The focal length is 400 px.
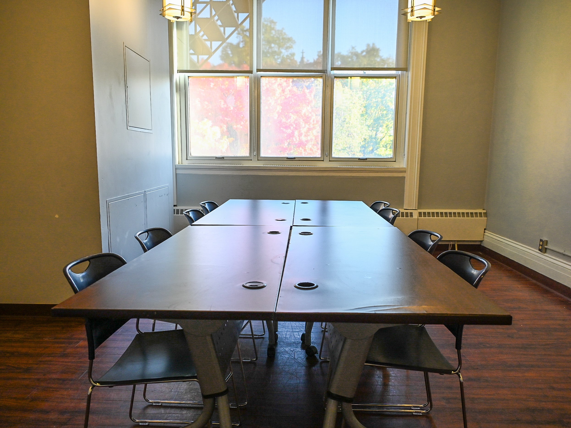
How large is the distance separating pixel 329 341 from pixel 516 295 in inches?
93.8

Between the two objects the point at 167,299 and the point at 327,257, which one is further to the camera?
the point at 327,257

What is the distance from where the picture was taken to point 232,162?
5.95m

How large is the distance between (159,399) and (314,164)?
424 cm

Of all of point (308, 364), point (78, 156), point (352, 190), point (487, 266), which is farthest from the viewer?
point (352, 190)

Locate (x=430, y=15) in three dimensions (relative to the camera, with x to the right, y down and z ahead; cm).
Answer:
(117, -160, 322)

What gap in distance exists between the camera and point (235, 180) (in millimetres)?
5828

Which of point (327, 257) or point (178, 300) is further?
point (327, 257)

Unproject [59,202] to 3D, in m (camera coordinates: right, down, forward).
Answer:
(-1.91, -0.10, 3.35)

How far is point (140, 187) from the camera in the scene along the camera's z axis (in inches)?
172

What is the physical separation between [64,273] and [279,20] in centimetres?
498

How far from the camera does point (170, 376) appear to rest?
1.60 m

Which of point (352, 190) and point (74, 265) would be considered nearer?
point (74, 265)

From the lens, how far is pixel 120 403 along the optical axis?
2.21 metres

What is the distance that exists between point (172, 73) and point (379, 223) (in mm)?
4034

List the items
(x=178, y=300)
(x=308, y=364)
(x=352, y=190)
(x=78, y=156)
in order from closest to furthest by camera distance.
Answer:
(x=178, y=300), (x=308, y=364), (x=78, y=156), (x=352, y=190)

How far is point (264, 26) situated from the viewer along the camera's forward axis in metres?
5.66

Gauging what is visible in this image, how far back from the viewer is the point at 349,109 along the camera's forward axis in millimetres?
5832

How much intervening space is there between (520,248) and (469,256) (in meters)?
3.39

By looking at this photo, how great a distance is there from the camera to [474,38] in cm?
555

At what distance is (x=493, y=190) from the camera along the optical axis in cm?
562

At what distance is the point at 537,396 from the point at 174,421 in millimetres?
2042

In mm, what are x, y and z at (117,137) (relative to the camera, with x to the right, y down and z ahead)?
(-1574, -720, 3719)
